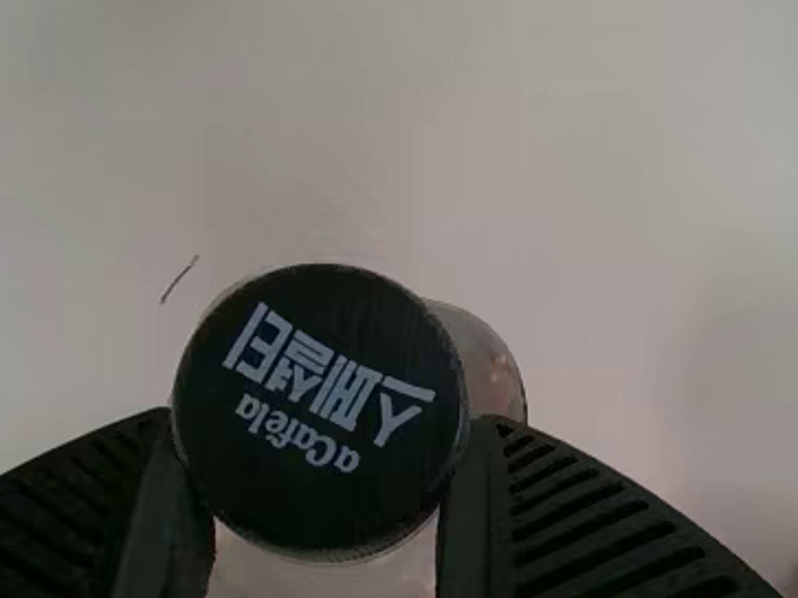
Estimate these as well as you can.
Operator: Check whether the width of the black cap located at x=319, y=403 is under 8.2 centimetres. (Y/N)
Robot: Y
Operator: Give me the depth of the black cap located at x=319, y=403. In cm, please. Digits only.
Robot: 10.9
